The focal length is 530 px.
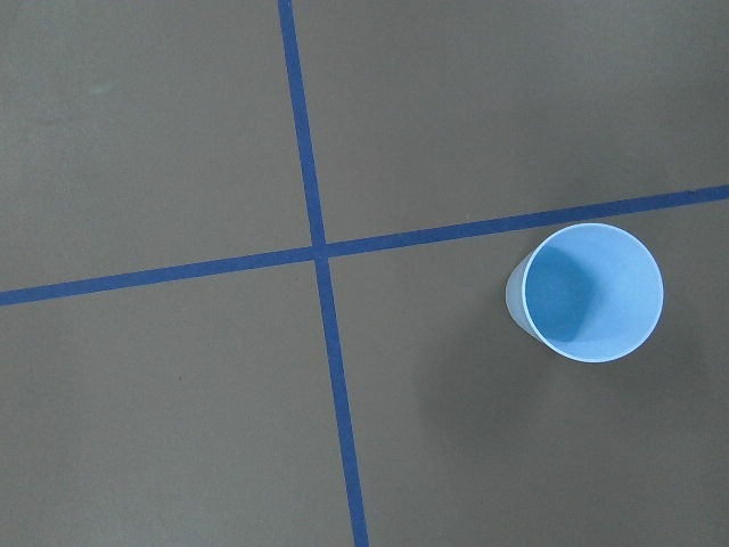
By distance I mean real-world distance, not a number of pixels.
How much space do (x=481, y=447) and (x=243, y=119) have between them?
292mm

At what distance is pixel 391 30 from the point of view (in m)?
0.387

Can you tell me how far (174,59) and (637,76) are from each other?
337 millimetres

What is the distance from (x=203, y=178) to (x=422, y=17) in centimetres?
19.8

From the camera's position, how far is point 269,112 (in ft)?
1.266

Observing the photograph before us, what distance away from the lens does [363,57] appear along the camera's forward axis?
0.386 m

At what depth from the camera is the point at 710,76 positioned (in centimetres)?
38.0

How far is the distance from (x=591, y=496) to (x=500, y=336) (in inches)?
5.05

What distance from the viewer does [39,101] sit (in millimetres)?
389

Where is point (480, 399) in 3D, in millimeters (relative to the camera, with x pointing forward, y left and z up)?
(375, -82, -88)

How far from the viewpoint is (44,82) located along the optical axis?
1.279 ft

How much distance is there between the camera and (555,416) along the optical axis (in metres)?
0.374

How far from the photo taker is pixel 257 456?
0.376 meters

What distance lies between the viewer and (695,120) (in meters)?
0.379

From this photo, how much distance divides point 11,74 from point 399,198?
0.991 ft

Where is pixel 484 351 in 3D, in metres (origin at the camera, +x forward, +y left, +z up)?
(0.377, -0.086, -0.054)

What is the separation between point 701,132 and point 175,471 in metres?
0.448

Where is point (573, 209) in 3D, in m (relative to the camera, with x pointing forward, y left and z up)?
(0.379, -0.150, 0.048)
